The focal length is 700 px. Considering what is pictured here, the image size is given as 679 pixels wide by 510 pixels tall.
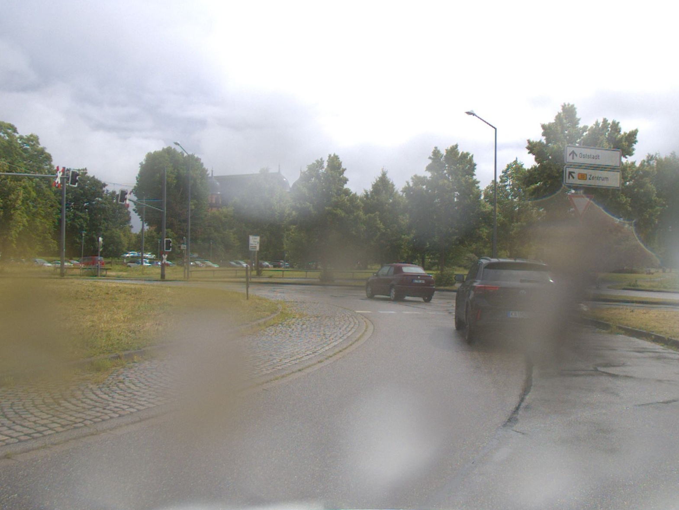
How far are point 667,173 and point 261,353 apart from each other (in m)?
60.7

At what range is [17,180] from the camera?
59178 mm

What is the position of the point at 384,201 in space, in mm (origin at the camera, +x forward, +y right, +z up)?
(59020, 3844, 4330)

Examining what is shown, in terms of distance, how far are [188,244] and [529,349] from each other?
53.2 metres

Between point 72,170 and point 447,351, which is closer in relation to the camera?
point 447,351

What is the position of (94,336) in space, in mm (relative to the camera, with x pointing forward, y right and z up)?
(9322, -3274, -1040)

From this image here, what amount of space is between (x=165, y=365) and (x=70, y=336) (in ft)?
6.47

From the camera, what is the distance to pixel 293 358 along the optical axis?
9750 mm

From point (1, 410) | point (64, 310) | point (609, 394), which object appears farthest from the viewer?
point (64, 310)

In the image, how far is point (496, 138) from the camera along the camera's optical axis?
21.7m

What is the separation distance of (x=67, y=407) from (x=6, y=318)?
23.0 feet

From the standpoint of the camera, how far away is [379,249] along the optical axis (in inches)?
2421

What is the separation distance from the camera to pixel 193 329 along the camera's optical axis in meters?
11.3

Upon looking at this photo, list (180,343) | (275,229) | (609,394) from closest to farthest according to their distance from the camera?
(609,394), (180,343), (275,229)

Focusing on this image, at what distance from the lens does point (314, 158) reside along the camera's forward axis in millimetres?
54127

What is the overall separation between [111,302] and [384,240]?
42.0m

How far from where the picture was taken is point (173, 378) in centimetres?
798

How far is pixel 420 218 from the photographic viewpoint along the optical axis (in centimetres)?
4718

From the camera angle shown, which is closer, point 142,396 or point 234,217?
point 142,396

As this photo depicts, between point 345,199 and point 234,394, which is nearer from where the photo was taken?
point 234,394

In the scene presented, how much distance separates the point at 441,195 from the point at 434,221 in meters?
3.47

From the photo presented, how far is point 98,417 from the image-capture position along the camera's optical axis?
6.12 meters

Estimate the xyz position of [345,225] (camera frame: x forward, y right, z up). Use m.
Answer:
(52.97, 0.49, 2.11)
